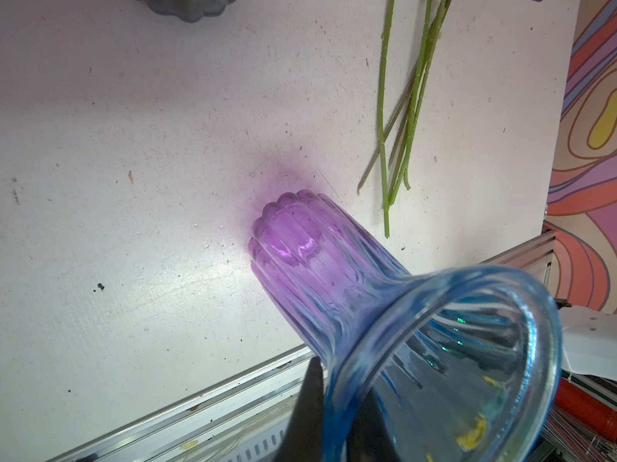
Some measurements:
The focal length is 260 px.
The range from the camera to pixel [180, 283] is 25.6 cm.
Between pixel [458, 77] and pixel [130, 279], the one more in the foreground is pixel [130, 279].
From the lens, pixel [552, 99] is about 40.5 cm away.
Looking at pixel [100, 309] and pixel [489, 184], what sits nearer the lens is pixel [100, 309].
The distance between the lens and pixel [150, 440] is 28.2 cm.
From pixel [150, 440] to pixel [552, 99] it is 72.2 cm.
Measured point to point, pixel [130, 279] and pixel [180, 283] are 3.8 cm apart.
